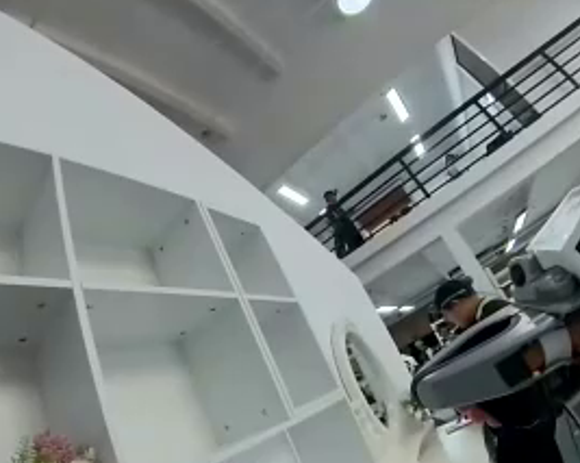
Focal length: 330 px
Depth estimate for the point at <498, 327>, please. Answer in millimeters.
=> The depth is 223 mm.
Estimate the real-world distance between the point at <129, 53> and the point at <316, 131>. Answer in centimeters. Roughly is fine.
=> I'd say 294 cm.
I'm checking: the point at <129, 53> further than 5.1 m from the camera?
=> no
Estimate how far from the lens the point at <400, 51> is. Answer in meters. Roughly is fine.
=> Roughly 4.90 m from the viewpoint.
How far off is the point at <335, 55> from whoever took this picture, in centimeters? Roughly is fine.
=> Around 495 cm.
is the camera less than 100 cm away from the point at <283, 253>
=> no
